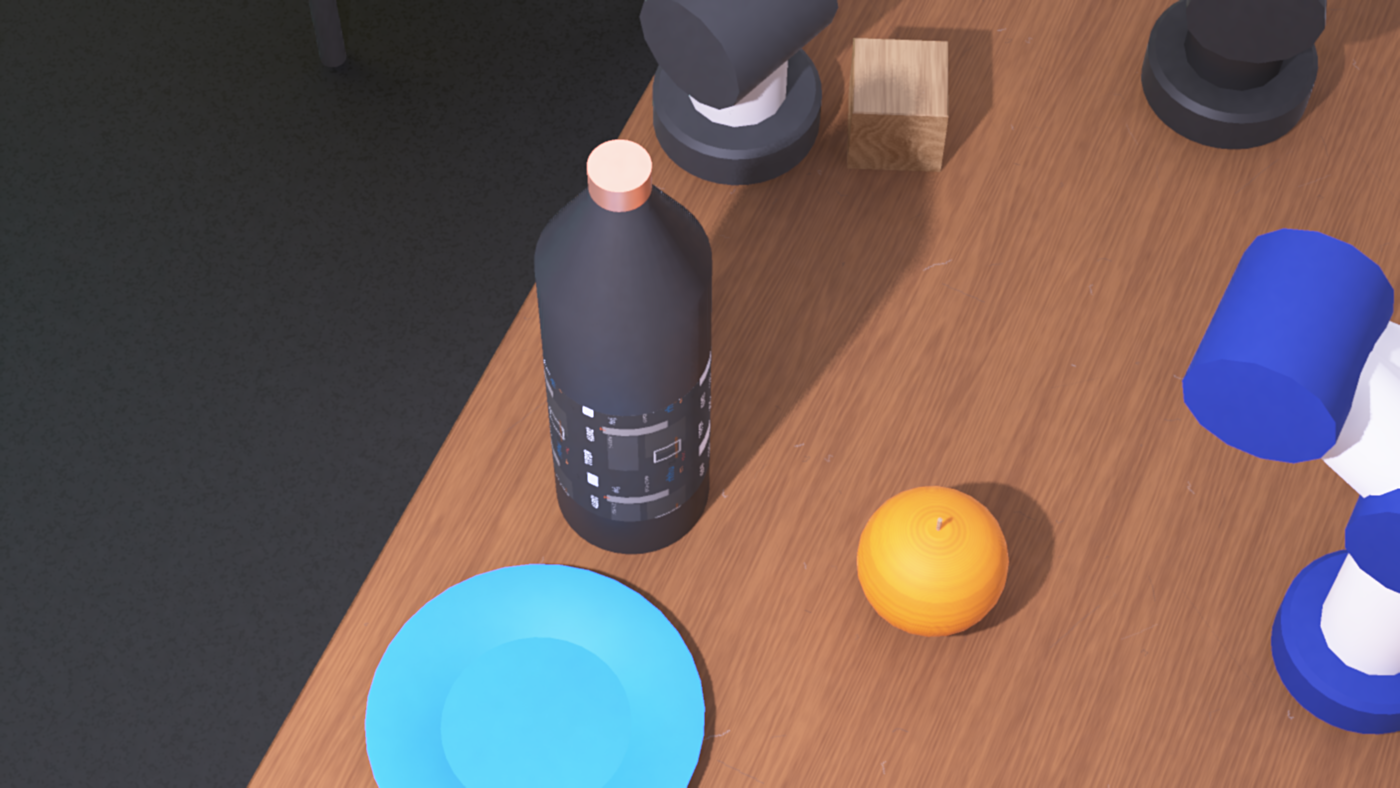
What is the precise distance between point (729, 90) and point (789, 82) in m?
0.095

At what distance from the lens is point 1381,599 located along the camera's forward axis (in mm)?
1261

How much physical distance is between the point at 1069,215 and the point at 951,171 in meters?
0.078

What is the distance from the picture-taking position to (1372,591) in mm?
1264

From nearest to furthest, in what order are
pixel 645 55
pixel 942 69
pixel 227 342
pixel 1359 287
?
pixel 1359 287 → pixel 942 69 → pixel 227 342 → pixel 645 55

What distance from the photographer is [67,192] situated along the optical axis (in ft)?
8.383

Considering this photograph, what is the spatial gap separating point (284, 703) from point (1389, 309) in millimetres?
1336

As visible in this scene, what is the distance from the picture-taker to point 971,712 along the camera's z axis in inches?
53.21

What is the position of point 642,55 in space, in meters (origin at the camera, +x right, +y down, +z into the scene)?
(-0.061, -0.362, 2.649)

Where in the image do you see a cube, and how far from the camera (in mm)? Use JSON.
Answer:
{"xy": [897, 104], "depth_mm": 1492}

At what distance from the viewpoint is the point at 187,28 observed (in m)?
2.666

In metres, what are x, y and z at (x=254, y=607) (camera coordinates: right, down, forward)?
(-0.416, 0.199, 2.313)

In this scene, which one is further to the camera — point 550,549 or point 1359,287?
point 550,549

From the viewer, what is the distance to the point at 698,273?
3.967 ft

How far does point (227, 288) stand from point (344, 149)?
7.98 inches

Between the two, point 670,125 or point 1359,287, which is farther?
point 670,125

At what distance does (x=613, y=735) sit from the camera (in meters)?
1.340

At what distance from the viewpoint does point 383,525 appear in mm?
2358
